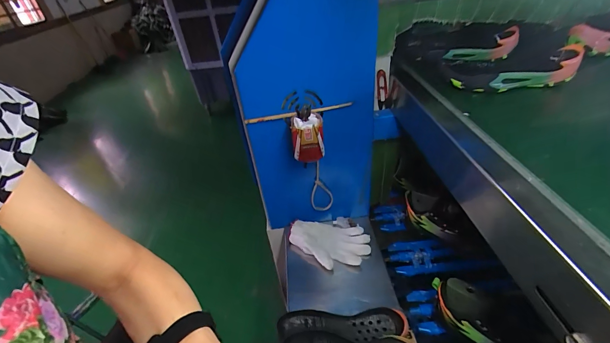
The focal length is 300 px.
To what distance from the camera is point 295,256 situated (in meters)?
0.994

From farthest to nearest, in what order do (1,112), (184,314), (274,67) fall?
(274,67) > (184,314) > (1,112)

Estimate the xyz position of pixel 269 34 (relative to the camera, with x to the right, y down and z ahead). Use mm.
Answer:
(-127, -491, 1080)

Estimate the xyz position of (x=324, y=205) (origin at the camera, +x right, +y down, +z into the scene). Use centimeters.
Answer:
(5.3, 9.3, 80.9)

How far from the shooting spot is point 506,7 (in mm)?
588

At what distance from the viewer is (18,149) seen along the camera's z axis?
0.212 metres

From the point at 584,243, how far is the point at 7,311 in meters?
0.429

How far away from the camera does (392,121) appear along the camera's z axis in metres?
0.677

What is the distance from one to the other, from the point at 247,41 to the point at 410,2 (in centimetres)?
81.0

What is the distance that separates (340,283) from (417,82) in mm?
655

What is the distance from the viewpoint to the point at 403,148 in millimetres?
841

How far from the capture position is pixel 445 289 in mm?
571

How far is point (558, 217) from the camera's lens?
28.9 cm

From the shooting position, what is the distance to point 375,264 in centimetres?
91.1

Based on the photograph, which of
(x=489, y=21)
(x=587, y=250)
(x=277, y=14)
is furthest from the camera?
(x=277, y=14)

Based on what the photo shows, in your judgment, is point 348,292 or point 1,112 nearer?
point 1,112

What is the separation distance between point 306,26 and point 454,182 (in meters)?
0.631

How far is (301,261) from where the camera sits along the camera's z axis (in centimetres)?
99.0

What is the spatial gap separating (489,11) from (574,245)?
51.8 centimetres

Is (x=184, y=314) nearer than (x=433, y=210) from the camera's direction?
Yes

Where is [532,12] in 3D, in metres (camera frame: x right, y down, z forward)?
(0.453, -0.317, 0.597)

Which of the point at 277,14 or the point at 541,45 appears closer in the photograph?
the point at 541,45

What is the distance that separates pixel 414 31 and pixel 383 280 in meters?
0.716
